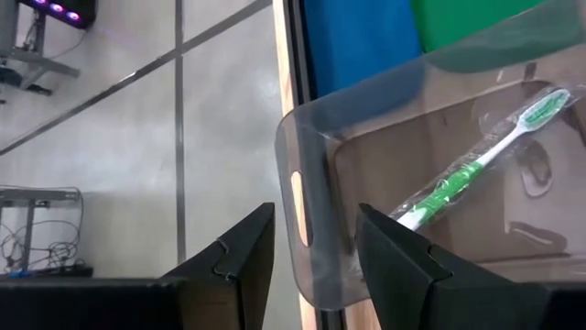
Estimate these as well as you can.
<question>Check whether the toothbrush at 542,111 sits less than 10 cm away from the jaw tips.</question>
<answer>no</answer>
